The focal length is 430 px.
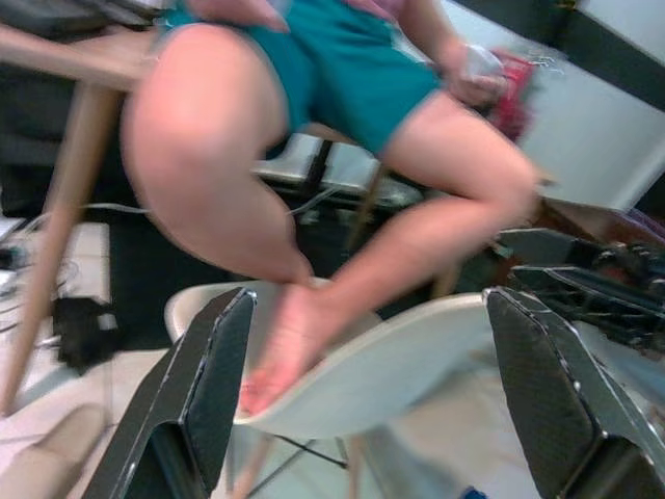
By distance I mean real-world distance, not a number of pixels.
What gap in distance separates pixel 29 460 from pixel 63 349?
271 millimetres

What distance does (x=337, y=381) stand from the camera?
460 millimetres

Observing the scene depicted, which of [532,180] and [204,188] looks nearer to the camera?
[204,188]

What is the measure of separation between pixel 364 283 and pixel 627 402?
60.8 cm

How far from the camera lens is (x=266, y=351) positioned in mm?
628

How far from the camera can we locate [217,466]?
79mm

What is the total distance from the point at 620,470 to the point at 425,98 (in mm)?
685

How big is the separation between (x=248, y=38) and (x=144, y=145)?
20.5 cm

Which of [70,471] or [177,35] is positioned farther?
[70,471]

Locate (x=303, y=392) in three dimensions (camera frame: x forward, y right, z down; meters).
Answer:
(0.467, -0.033, 0.158)

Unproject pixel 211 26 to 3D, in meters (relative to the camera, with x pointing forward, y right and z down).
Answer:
(0.507, -0.147, -0.269)

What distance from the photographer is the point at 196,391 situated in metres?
0.074

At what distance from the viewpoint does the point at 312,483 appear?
0.887m

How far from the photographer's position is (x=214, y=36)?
1.585 feet

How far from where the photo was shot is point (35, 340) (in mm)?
805

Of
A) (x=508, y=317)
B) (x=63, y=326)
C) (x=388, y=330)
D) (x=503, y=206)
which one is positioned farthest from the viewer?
(x=63, y=326)

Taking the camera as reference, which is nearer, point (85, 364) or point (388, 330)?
point (388, 330)

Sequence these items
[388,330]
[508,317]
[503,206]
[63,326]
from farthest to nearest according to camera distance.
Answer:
1. [63,326]
2. [503,206]
3. [388,330]
4. [508,317]

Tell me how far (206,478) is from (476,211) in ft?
2.159

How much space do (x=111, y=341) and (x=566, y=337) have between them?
1.080m

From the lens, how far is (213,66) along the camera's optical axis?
1.502 ft

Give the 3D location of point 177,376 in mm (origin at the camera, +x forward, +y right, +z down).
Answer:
(76, -28, 23)

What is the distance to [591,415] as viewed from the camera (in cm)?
6.9
